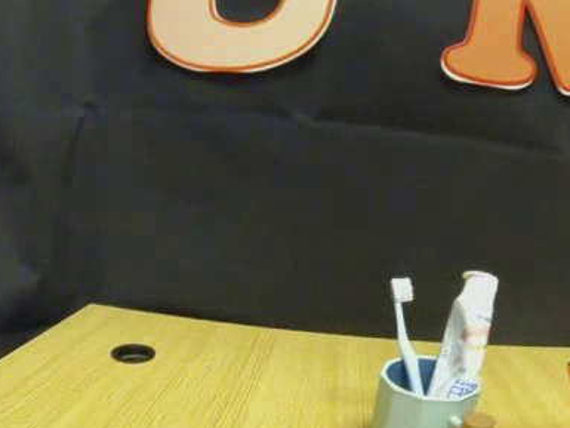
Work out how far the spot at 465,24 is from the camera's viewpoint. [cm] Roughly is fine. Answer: 54 cm.
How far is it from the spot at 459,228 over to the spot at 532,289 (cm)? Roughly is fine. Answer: 16 cm.
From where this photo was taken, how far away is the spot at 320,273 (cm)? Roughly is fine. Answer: 66 cm.
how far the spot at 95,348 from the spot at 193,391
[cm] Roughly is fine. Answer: 17 cm.
